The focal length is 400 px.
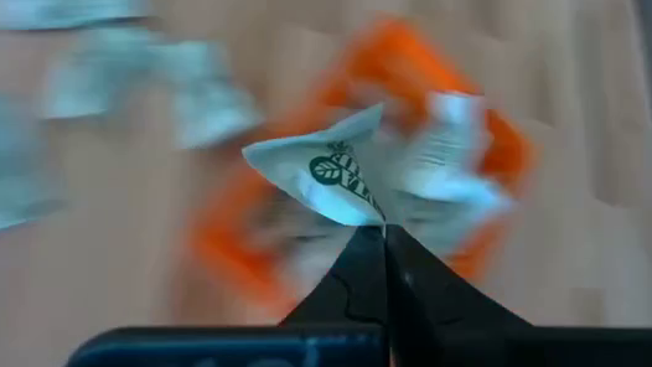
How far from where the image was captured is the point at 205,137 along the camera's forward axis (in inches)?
8.36

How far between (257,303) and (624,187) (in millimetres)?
307

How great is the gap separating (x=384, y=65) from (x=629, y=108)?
10.10 inches

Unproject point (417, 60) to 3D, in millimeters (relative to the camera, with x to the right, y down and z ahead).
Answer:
(53, -72, 230)

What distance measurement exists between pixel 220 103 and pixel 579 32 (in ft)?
1.05

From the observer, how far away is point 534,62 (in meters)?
0.31

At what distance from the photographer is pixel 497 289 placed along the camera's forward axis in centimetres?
25.3

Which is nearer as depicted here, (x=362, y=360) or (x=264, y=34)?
(x=362, y=360)

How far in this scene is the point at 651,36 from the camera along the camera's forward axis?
378 millimetres

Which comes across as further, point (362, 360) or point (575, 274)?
point (575, 274)

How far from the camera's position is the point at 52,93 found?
0.19 metres

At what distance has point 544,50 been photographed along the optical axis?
31.7 cm

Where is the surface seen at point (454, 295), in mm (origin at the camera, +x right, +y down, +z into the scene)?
(22, 19, 67)

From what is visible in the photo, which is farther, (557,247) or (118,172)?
(557,247)

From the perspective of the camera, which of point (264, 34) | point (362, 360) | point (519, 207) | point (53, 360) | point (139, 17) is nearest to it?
point (362, 360)

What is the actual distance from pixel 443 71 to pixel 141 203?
175 mm

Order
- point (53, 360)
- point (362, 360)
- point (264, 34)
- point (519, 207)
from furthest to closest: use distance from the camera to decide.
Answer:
point (519, 207) → point (264, 34) → point (53, 360) → point (362, 360)

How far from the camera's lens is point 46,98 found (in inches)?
7.55

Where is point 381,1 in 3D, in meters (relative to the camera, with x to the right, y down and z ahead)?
(0.038, -0.124, 0.270)

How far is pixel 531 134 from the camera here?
29.2 centimetres

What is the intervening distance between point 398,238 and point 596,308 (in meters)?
0.26

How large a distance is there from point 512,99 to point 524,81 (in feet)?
0.08

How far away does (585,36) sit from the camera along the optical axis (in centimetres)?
34.0
